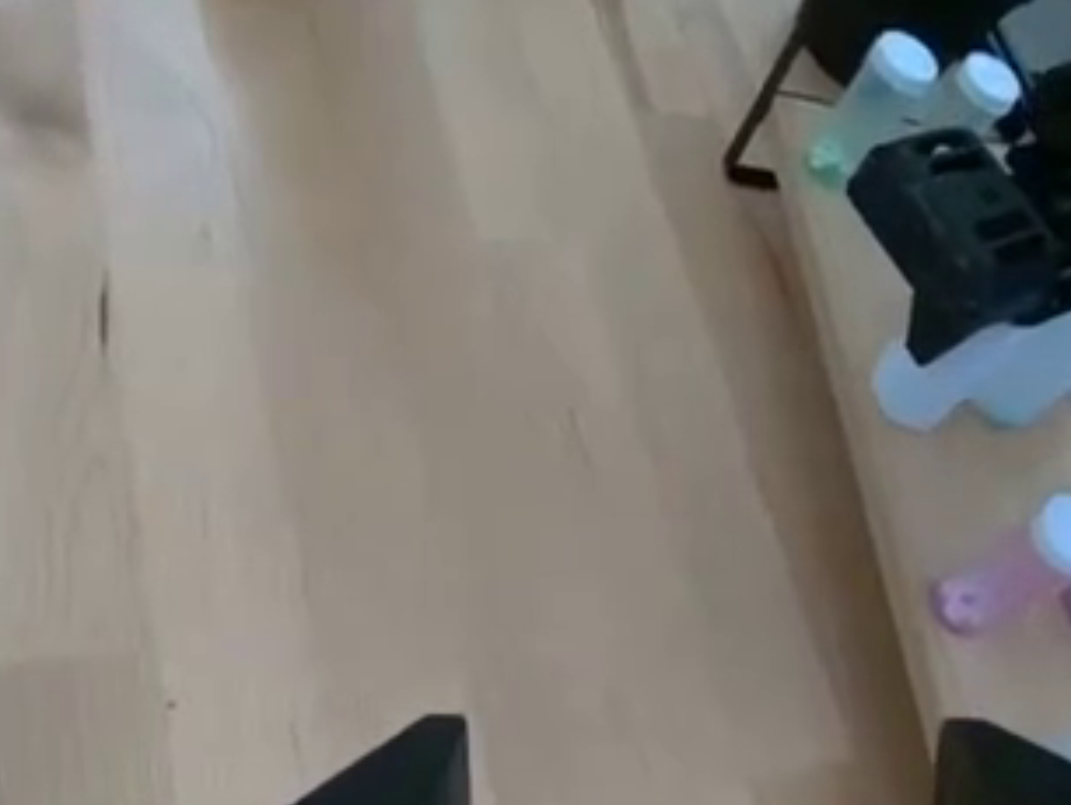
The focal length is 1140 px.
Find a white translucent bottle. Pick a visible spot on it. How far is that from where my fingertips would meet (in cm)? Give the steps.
Where the fingertips would meet: pixel (713, 770), depth ≈ 10.9 cm
White translucent bottle: pixel (873, 113), depth ≈ 45.9 cm
Forward = object depth − fingertip depth = 45.9 − 10.9 = 35.0 cm
Right of the fingertips ≈ 9.9 cm
Down from the fingertips ≈ -20.5 cm
Total distance = √(forward² + right² + down²) = √(35.0² + 9.9² + (-20.5)²) = 41.8 cm
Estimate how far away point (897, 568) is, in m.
0.415
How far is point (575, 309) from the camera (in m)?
0.469
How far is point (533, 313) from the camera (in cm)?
45.9
